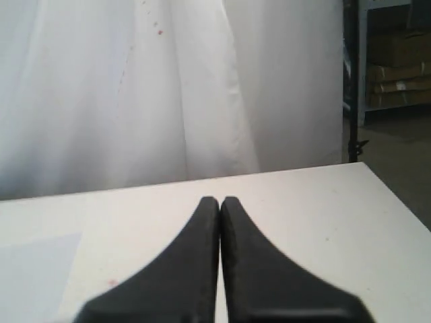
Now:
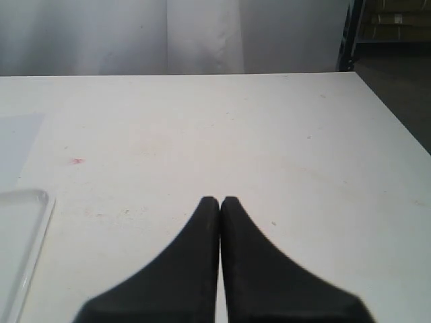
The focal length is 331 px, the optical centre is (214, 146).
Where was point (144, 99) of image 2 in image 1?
[170, 213]
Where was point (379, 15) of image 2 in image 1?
[381, 84]
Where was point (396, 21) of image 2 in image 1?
[399, 88]
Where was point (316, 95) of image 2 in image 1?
[331, 191]
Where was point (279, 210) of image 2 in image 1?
out of view
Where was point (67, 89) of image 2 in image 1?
[100, 210]
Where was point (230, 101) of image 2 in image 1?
[249, 207]
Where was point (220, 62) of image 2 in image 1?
[236, 162]
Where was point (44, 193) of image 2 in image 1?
out of view
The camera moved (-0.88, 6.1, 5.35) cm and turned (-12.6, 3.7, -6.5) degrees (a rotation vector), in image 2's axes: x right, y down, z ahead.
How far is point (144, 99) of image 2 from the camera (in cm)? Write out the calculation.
Match in image 1: (170, 213)
Lens distortion: small
Without the rotation = (170, 213) rotated by (12.6, -3.7, 6.5) degrees = (146, 133)
Disparity in y = 133 − 99 = 34 px
Pixels from centre = 133 − 146 = -13 px
Depth = (focal length × move down − pixels from centre × move ahead) ÷ disparity = (331 × 6.1 − (-13) × 5.35) ÷ 34 = (2019.1 − (-69.55)) ÷ 34 = 2088.65 ÷ 34 = 61.4 cm
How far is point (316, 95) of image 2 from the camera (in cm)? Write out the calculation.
Match in image 1: (331, 191)
Lens distortion: small
Without the rotation = (331, 191) rotated by (12.6, -3.7, 6.5) degrees = (305, 129)
Disparity in y = 129 − 95 = 34 px
Pixels from centre = 129 − 146 = -17 px
Depth = (focal length × move down − pixels from centre × move ahead) ÷ disparity = (331 × 6.1 − (-17) × 5.35) ÷ 34 = (2019.1 − (-90.95)) ÷ 34 = 2110.05 ÷ 34 = 62.1 cm
